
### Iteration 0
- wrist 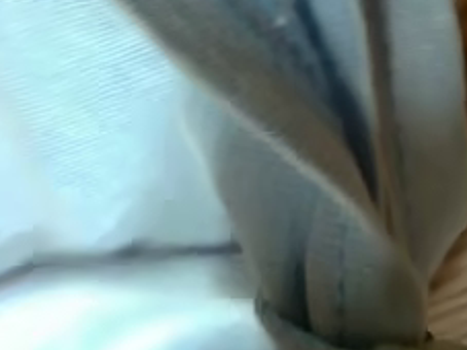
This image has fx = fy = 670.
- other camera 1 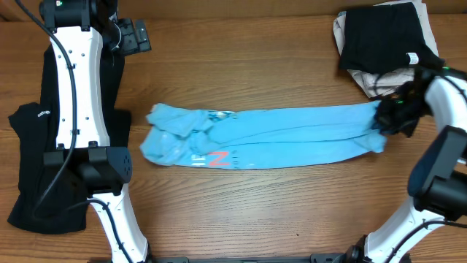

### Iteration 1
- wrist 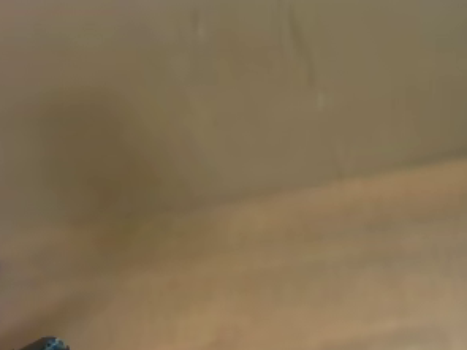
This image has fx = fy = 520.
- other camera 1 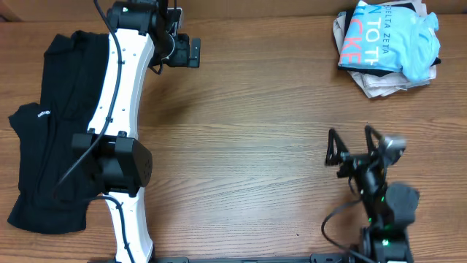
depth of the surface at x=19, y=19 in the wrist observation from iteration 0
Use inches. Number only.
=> 5.8
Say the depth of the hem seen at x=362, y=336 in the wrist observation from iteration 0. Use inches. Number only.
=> 3.5
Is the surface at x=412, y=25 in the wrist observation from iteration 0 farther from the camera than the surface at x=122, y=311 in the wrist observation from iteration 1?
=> No.
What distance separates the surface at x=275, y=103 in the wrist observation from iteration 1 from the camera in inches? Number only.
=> 23.1
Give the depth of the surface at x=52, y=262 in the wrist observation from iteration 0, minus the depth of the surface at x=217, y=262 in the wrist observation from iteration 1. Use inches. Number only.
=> -14.7
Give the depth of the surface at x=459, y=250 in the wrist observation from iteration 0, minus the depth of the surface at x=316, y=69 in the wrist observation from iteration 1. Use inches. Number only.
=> -15.7
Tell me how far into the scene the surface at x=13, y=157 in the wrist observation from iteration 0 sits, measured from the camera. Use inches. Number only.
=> 6.8
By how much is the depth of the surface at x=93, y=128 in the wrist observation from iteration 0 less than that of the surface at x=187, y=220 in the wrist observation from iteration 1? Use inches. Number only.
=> 20.4
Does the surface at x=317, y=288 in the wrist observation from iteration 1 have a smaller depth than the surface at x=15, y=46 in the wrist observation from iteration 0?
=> No.
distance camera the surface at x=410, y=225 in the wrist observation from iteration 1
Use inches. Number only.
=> 19.0
